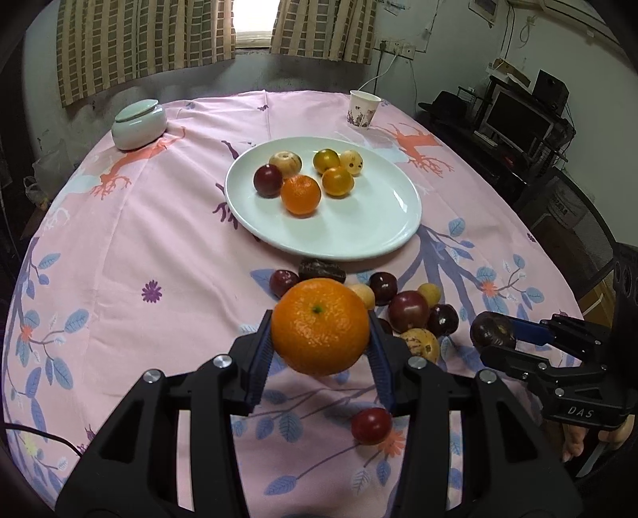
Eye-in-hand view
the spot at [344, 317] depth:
0.097 m
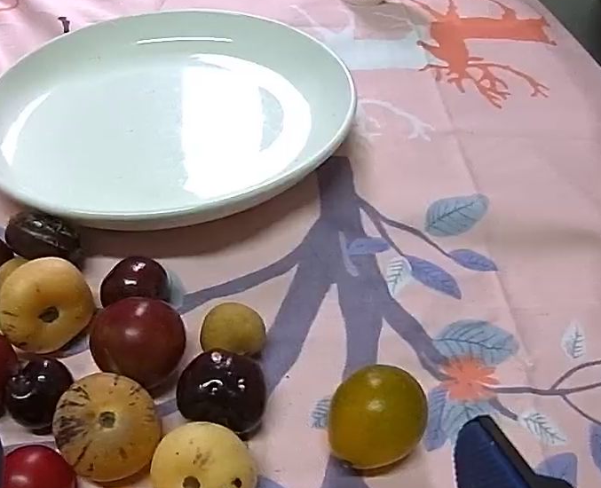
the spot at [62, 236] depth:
0.256 m
